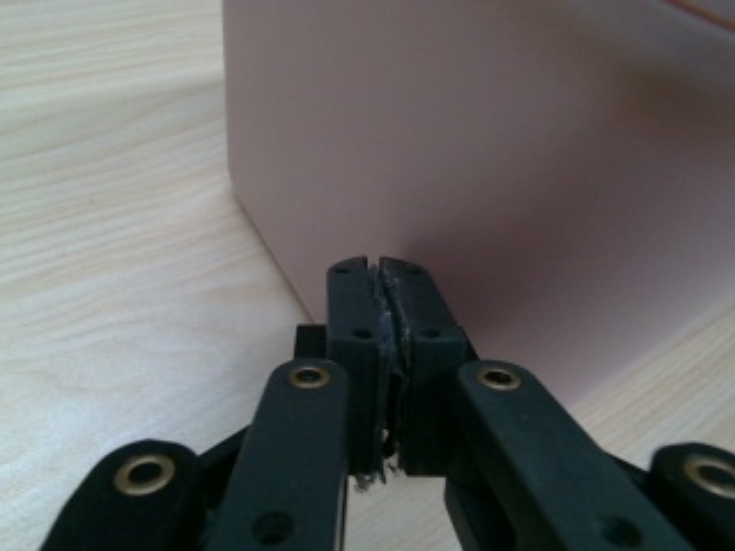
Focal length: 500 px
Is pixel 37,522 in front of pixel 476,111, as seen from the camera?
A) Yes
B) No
B)
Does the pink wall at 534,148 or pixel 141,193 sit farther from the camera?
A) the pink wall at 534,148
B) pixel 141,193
B)
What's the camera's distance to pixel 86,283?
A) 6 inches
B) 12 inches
A)
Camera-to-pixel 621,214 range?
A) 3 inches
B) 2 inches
A)
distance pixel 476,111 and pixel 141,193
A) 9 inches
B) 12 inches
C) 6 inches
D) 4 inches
C)
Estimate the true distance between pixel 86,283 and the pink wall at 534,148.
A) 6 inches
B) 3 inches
A)
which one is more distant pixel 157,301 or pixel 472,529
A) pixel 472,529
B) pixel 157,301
B)
